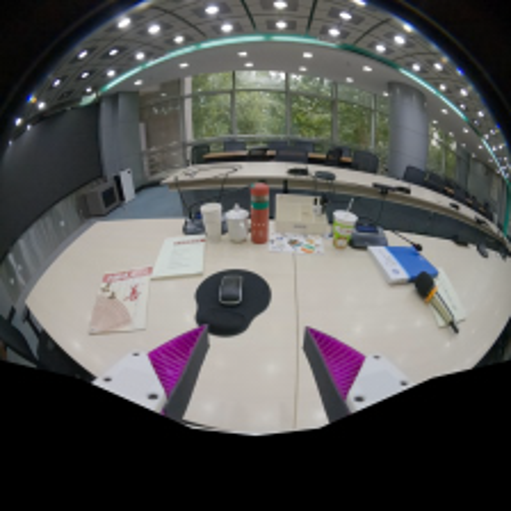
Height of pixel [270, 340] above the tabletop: 0.0 cm
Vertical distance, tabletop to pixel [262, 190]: 20.6 cm
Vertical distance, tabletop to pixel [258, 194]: 19.3 cm
